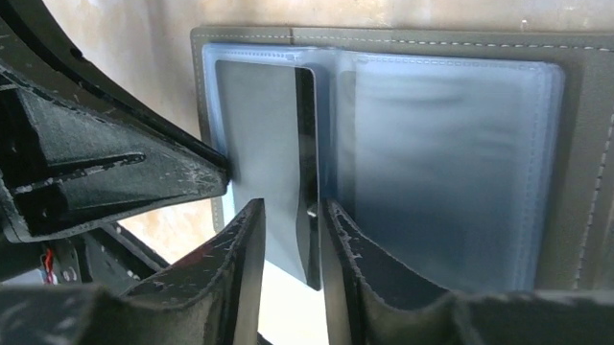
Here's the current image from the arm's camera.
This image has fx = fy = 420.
**Question:** Am I, at my fingertips, closer than 2 inches to the card holder at (x=597, y=108)? Answer yes or no.
**Answer:** No

